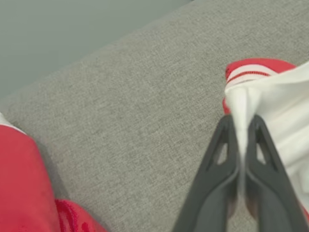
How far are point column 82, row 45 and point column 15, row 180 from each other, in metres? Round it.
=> 0.45 metres or so.
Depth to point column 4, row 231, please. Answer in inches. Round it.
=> It's 8 inches away.
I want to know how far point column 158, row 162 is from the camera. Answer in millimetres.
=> Around 222 millimetres.
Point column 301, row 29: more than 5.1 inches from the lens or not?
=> Yes.
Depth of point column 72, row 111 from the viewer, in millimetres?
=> It's about 282 millimetres away.
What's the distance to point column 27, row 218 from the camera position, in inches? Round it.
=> About 8 inches.
